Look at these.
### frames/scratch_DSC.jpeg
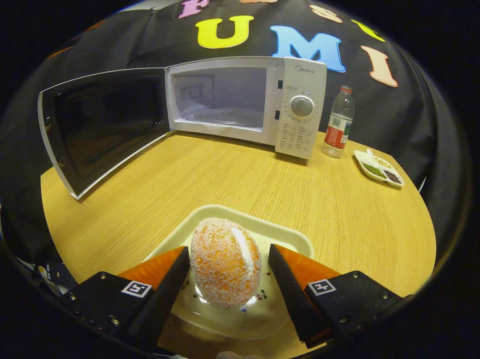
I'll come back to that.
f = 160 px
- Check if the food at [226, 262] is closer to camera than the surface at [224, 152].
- Yes
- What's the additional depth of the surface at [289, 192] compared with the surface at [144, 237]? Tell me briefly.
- Looks like 8.8 cm.
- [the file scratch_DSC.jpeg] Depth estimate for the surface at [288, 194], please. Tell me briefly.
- 24.4 cm or so.
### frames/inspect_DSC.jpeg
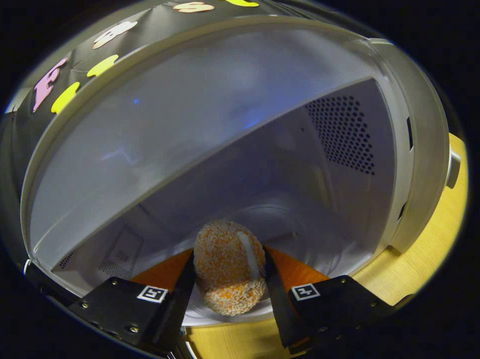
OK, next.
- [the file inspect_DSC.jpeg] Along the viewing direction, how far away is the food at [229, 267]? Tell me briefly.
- Roughly 10.2 cm.
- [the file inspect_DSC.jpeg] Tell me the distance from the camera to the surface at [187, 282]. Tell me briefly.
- 8.9 cm, roughly.
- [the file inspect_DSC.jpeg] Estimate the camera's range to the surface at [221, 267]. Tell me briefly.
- It's about 10.2 cm away.
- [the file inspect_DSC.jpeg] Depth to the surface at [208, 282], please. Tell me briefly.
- Approximately 9.6 cm.
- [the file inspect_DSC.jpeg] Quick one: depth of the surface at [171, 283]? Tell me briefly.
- Approximately 7.8 cm.
